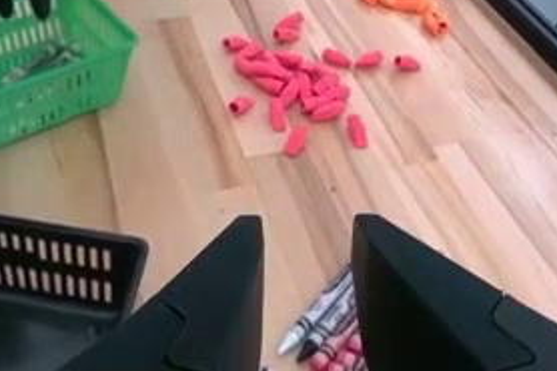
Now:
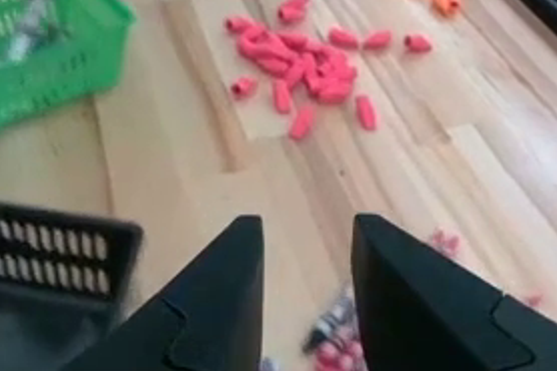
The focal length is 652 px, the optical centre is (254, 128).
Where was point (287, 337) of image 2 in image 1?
[282, 346]
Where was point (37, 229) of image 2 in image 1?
[47, 243]
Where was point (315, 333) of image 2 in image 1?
[308, 344]
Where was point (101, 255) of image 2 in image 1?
[106, 267]
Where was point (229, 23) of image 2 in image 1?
[227, 41]
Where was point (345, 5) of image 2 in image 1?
[338, 24]
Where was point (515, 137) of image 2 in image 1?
[499, 155]
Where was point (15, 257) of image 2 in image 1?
[25, 269]
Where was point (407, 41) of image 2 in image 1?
[397, 60]
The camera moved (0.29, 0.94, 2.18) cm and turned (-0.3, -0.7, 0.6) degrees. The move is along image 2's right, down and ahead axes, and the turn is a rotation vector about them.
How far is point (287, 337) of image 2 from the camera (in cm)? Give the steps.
Same point in image 1: (282, 346)
Lens distortion: small
Without the rotation = (282, 346) rotated by (0.3, 0.7, -0.6) degrees = (292, 342)
Shift in x = 292 - 287 = 5 px, too small to triangulate
Depth by eye ~ 33.2 cm
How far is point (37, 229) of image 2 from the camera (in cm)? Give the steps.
Same point in image 1: (47, 243)
Lens distortion: small
Without the rotation = (47, 243) rotated by (0.3, 0.7, -0.6) degrees = (57, 241)
Shift in x = 57 - 37 = 20 px
Pixels from centre = 57 - 254 = -197 px
Depth = (focal length * move right - pixels from centre * move ahead) / shift = (652 * 0.29 - (-197) * 2.18) / 20 = (189.08 - (-429.46)) / 20 = 618.54 / 20 = 30.9 cm
